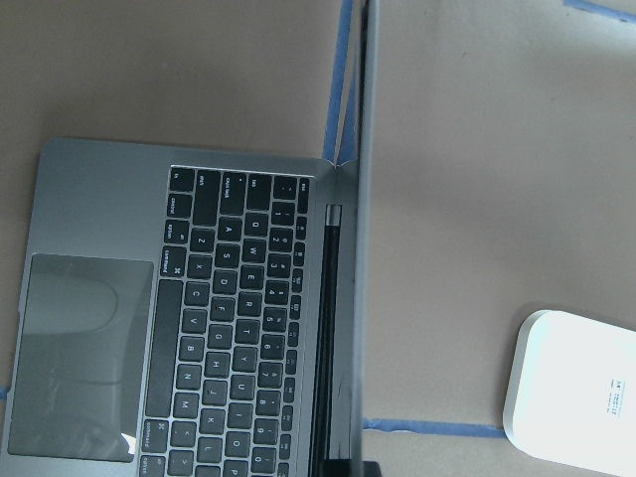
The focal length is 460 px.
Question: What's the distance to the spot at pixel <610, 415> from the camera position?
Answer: 0.394 m

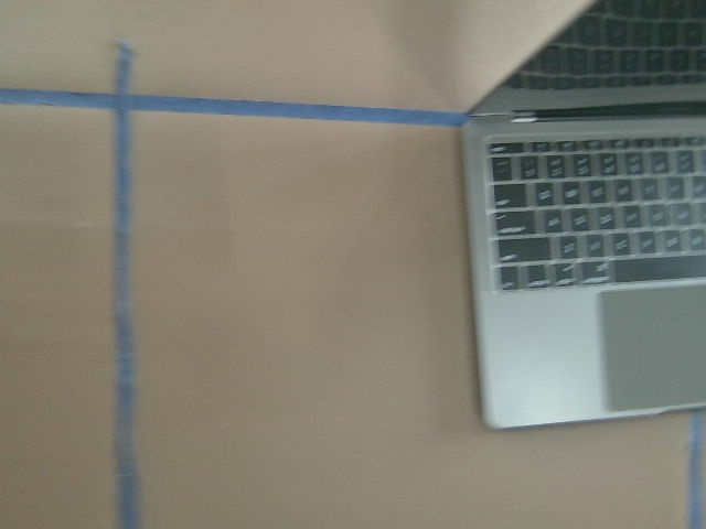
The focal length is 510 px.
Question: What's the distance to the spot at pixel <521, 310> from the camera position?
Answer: 0.365 m

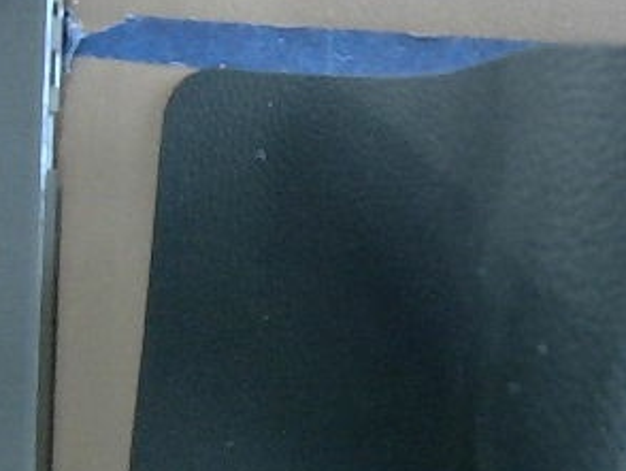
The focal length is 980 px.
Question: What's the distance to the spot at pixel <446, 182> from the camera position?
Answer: 0.182 m

